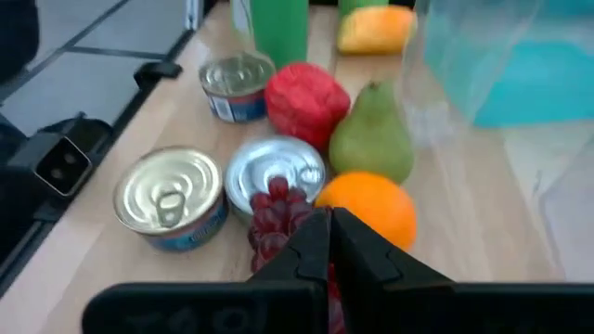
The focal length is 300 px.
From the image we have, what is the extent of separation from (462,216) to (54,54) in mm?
2596

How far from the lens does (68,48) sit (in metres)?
2.016

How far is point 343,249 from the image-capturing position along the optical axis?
8.2 centimetres

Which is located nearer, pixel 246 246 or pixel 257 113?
pixel 246 246

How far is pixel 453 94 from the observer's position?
1.207 ft

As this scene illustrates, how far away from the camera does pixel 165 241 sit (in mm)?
230

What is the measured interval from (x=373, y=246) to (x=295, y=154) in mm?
201

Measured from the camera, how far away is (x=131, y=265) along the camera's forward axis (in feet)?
0.803

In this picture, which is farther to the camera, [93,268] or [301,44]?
[301,44]

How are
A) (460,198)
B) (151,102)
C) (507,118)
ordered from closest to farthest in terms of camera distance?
(460,198) → (507,118) → (151,102)

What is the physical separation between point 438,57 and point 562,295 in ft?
1.346

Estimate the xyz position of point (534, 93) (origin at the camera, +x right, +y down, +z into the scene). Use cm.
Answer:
(23.9, -7.8, 30.3)

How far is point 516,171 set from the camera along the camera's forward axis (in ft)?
0.981

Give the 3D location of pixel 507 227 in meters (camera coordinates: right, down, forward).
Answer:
(0.182, 0.051, 0.261)

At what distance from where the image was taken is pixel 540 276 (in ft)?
0.770

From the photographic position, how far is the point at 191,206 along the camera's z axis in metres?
0.232

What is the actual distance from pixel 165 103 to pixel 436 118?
1.071 feet

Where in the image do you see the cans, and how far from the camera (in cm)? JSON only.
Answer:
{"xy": [171, 197], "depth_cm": 23.7}
